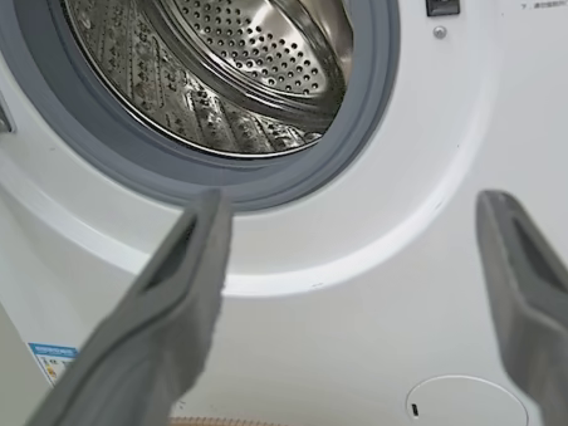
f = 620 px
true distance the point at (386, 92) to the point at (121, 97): 302 mm
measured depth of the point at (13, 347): 1009 mm
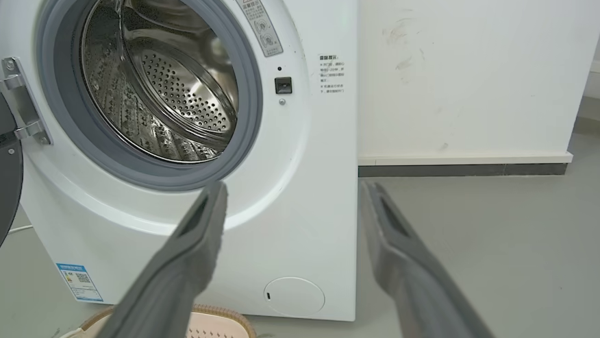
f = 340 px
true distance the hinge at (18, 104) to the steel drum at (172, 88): 359 mm
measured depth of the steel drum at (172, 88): 817 mm
